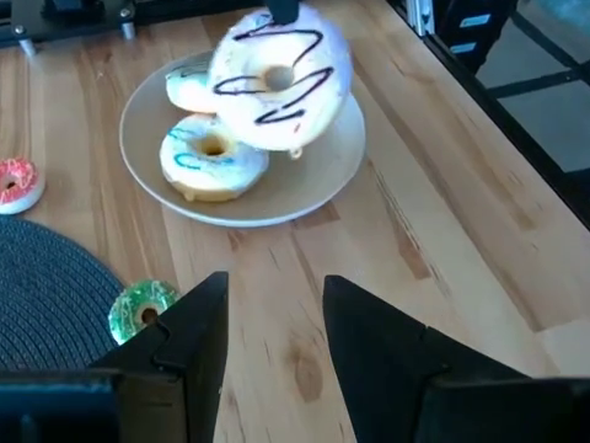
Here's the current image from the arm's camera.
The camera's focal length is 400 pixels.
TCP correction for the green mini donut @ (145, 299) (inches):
left by 3.0 / down by 3.0
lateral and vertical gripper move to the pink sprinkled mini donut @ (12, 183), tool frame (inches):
left by 7.9 / down by 0.9
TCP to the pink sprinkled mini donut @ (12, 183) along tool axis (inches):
8.4
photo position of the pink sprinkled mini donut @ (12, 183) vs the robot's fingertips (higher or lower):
higher
